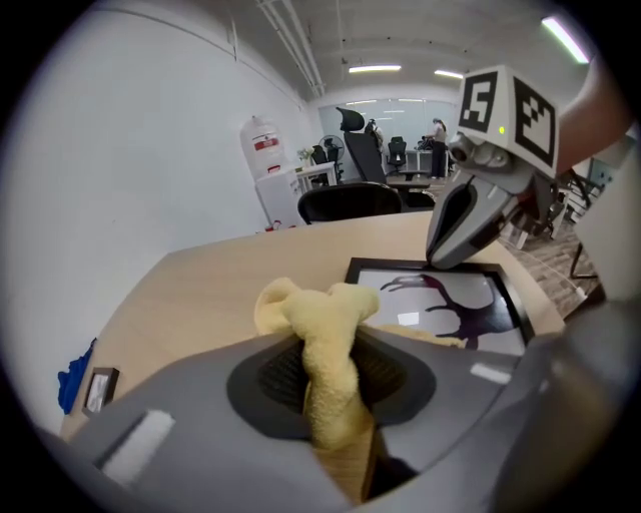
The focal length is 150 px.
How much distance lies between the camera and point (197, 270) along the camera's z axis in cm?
29.5

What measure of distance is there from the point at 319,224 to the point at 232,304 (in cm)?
23.2

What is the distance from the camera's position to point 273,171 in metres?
1.10

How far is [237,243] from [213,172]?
2.378ft

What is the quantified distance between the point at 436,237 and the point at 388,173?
15.276 ft

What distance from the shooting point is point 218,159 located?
74.8cm

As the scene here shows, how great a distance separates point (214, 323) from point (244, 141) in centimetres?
130.4

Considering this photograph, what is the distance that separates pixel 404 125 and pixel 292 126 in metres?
3.02

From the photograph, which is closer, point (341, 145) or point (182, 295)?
point (182, 295)

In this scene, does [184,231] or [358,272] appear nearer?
[358,272]

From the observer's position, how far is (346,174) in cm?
353.5

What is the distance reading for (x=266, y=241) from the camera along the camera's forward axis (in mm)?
324

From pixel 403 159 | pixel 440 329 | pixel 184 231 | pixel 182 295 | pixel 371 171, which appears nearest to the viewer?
pixel 440 329

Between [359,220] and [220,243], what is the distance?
37.7cm

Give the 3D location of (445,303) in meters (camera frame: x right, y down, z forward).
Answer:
(0.121, 0.048, 0.120)

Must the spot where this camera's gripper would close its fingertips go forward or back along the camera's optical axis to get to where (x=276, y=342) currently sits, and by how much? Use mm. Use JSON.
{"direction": "back", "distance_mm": 25}

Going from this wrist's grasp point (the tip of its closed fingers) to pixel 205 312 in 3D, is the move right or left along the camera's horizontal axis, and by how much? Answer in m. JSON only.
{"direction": "left", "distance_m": 0.183}

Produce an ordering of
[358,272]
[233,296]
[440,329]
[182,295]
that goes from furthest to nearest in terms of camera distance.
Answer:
[182,295] → [233,296] → [358,272] → [440,329]

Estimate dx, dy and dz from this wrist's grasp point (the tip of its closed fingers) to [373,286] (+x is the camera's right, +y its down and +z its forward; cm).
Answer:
(4.9, -1.8, 5.0)

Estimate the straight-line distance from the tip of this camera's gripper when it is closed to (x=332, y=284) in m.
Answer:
0.08

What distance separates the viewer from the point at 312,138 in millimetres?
3216

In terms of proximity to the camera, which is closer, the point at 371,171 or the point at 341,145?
the point at 371,171

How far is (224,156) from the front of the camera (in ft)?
2.60

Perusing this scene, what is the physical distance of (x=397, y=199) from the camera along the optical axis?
0.49 m

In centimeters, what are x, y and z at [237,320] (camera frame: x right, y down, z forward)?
(-10.6, 8.3, 16.8)

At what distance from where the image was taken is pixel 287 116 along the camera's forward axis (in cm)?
186.1

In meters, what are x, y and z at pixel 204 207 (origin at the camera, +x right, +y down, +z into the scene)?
(-0.629, -0.251, 0.675)
